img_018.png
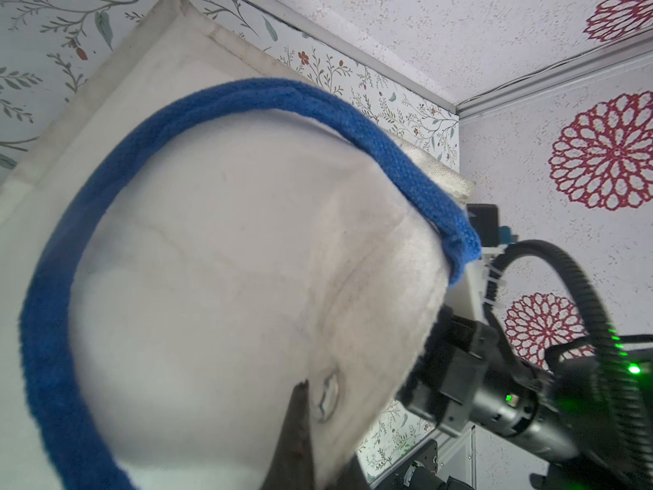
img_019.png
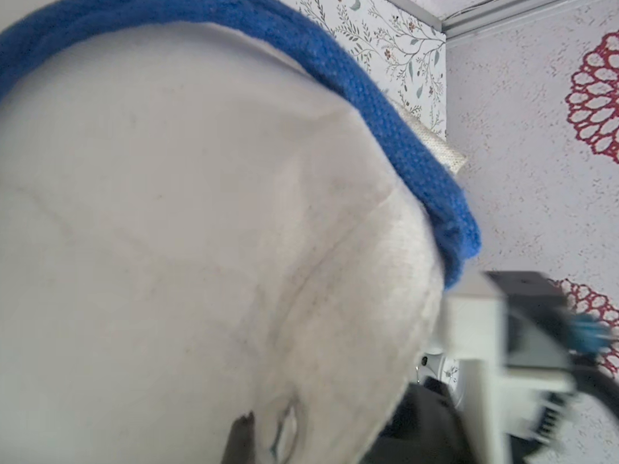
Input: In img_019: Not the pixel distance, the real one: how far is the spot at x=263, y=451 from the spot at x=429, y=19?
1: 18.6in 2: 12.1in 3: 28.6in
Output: 3
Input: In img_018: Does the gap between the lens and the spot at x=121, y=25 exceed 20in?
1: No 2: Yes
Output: 1
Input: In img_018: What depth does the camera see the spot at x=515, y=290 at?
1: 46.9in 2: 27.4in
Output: 2
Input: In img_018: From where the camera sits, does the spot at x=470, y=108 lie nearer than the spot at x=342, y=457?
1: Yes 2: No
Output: 2
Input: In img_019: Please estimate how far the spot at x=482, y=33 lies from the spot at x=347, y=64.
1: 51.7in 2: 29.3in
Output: 2
